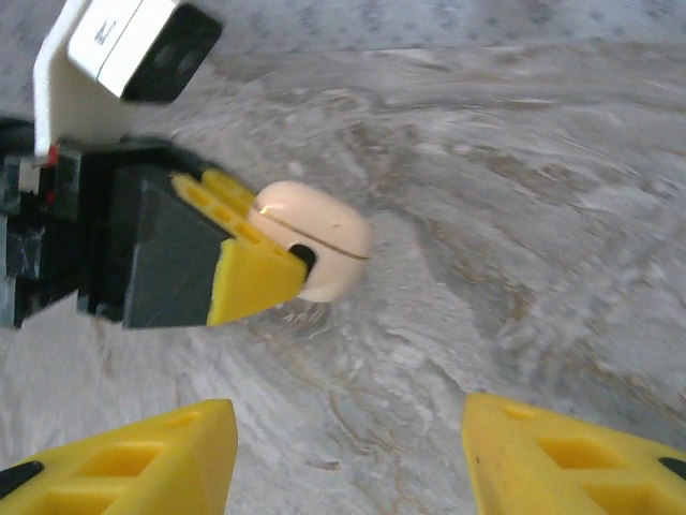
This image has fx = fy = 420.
From the spot at pixel x=554, y=113, how far is the charging case at pixel x=322, y=243? (Unit: centimetres) Answer in JSON. Answer: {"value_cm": 36.2}
Say which is more distant from the camera: the charging case at pixel x=322, y=243 or the spot at pixel x=151, y=447. Answer in JSON. Answer: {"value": "charging case at pixel x=322, y=243"}
distance the spot at pixel x=168, y=16 and the spot at pixel x=151, y=447
(Unit: centimetres) Answer in JSON. Answer: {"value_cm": 12.2}
Work out how far the spot at pixel x=513, y=237 is from the camera's viewpoint. (Unit: centimetres) Answer in JSON. Answer: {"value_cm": 33.3}
Which is more close to camera, the spot at pixel x=99, y=414 or the spot at pixel x=554, y=113? Answer in JSON. Answer: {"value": "spot at pixel x=99, y=414"}
